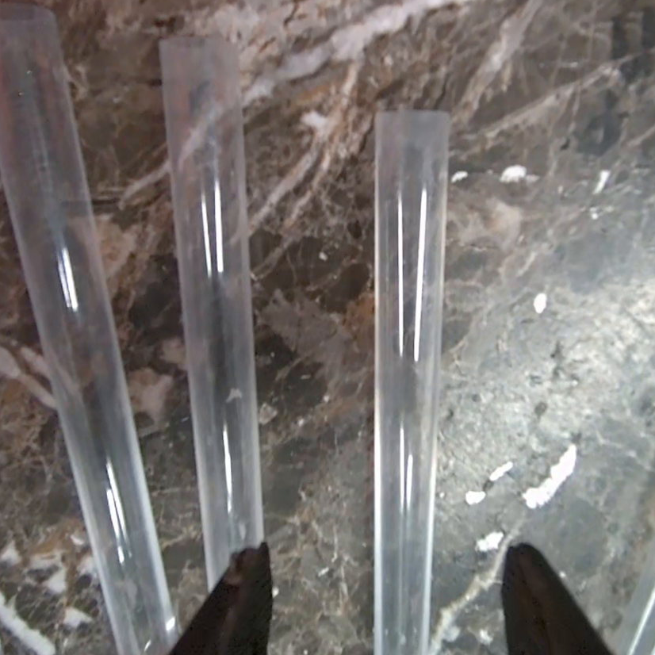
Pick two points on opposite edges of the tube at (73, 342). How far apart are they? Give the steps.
Real span ≈ 1.8 cm
Endpoints: (42, 349), (115, 334)
Apparent span = √((115 − 42)² + (349 − 334)²) = 75 px
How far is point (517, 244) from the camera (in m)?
0.123
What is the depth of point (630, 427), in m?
0.132
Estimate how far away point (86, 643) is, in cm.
14.3
